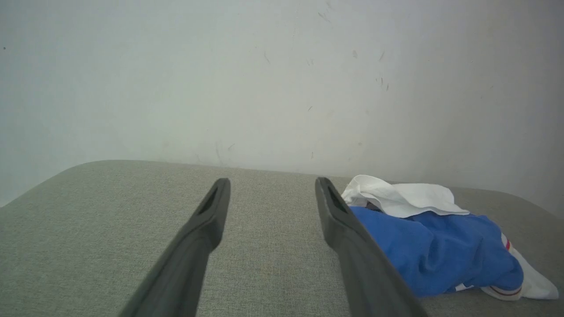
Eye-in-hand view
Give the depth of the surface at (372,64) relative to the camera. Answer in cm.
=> 50
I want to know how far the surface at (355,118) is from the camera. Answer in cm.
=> 55
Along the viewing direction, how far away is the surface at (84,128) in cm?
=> 55
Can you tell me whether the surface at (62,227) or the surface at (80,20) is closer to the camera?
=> surface at (62,227)
